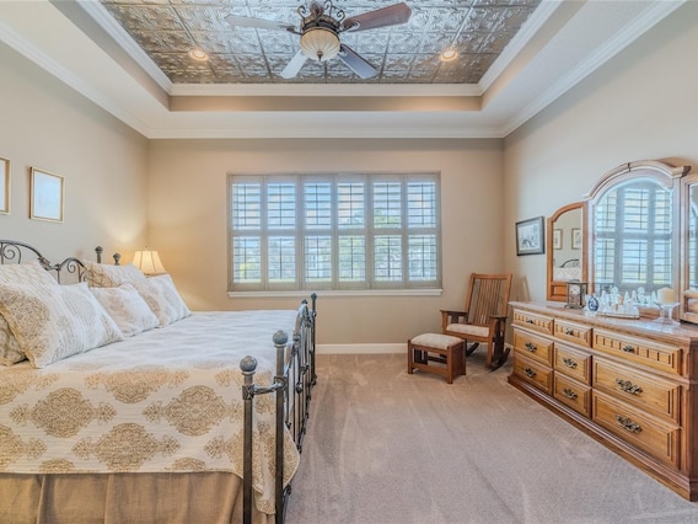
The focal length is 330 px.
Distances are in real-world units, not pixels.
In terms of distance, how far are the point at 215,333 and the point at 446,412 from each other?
1961 millimetres

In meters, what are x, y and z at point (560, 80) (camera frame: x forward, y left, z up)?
(3.38, -2.12, 1.81)

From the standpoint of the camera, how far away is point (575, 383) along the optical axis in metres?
2.58

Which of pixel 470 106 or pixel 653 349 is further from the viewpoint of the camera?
pixel 470 106

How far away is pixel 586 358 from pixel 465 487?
1.36 metres

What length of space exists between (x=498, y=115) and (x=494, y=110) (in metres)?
0.17

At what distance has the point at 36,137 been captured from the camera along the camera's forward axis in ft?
8.88

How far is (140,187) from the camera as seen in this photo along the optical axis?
13.9ft

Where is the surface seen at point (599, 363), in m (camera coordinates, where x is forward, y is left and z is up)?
(2.37, -1.75, -0.71)

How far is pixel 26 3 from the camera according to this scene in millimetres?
2199

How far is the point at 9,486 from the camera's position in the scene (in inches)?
57.1

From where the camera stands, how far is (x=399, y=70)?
3.72 m

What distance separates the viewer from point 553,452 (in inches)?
87.7

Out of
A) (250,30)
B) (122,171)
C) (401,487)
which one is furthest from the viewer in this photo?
(122,171)

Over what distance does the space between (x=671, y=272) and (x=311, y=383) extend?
115 inches

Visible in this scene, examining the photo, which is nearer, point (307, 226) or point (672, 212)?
point (672, 212)

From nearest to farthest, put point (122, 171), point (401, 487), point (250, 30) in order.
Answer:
point (401, 487)
point (250, 30)
point (122, 171)

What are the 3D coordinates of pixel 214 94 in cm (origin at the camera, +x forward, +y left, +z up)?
(393, 160, 199)

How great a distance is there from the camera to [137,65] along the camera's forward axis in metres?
3.27

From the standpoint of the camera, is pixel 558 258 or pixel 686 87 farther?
pixel 558 258

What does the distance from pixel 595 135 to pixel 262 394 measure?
3.52 metres

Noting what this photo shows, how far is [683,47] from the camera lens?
7.53 feet

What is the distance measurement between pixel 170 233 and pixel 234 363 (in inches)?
138
